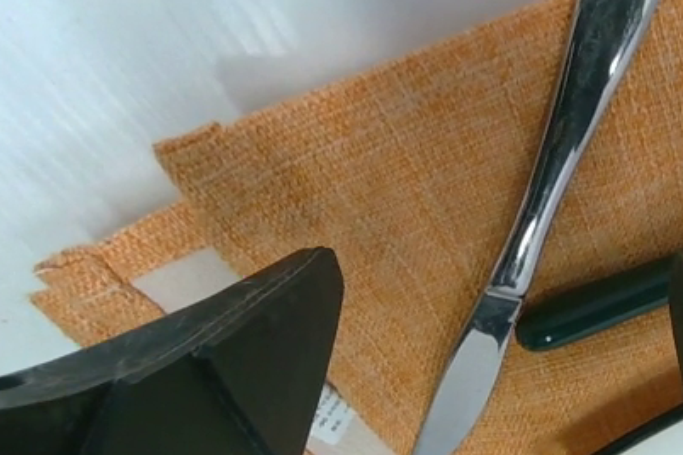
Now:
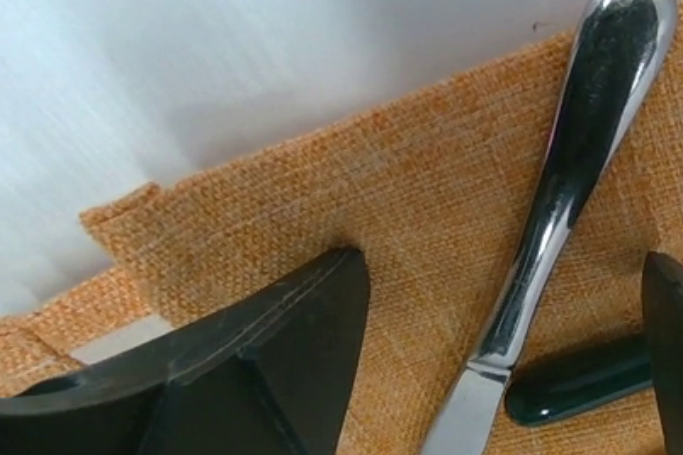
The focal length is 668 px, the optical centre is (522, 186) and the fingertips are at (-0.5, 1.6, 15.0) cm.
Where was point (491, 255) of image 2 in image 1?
[506, 192]
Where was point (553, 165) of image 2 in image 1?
[560, 108]
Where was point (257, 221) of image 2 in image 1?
[302, 161]
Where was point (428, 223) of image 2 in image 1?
[453, 164]
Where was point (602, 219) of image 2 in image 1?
[603, 156]
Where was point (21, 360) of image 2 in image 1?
[91, 285]
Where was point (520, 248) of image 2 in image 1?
[531, 187]
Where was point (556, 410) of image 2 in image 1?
[561, 336]
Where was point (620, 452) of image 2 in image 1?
[620, 378]
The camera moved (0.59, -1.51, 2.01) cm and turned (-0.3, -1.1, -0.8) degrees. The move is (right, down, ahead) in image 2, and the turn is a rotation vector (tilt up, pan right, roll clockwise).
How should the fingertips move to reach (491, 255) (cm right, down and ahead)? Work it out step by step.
Match in image 1: (506, 192)
Lens distortion: small
Without the rotation = (506, 192) rotated by (0.3, 1.1, 0.8) degrees = (519, 188)
Disparity in y = 188 - 255 = -67 px
Pixels from centre = 188 - 186 = 2 px
Depth = (focal length · move down - pixels from centre · move ahead) / disparity = (668 · (-1.51) - 2 · 2.01) / (-67) = (-1008.68 - 4.02) / (-67) = -1012.7 / (-67) = 15.1 cm
Right of the camera = (x - centre x) · depth / focal length = (491 - 522) · 15.1 / 668 = -0.7 cm
Down from the camera = (y - centre y) · depth / focal length = (255 - 186) · 15.1 / 668 = 1.6 cm
From the fingertips = (right, down, depth) - fingertips = (-0.7, 1.6, 15.1) - (-0.5, 1.6, 15.0) = (-0.2, 0.0, 0.1) cm
Between the fingers? yes
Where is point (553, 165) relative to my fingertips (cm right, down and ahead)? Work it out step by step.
Match in image 1: (560, 108)
Lens distortion: small
Without the rotation = (560, 108) rotated by (0.3, 1.1, 0.8) degrees = (574, 105)
Disparity in y = 105 - 165 = -60 px
Pixels from centre = 105 - 186 = -81 px
Depth = (focal length · move down - pixels from centre · move ahead) / disparity = (668 · (-1.51) - (-81) · 2.01) / (-60) = (-1008.68 - (-162.81)) / (-60) = -845.87 / (-60) = 14.1 cm
Right of the camera = (x - centre x) · depth / focal length = (553 - 522) · 14.1 / 668 = 0.7 cm
Down from the camera = (y - centre y) · depth / focal length = (165 - 186) · 14.1 / 668 = -0.4 cm
From the fingertips = (right, down, depth) - fingertips = (0.7, -0.4, 14.1) - (-0.5, 1.6, 15.0) = (1.2, -2.0, -0.9) cm
Between the fingers? no
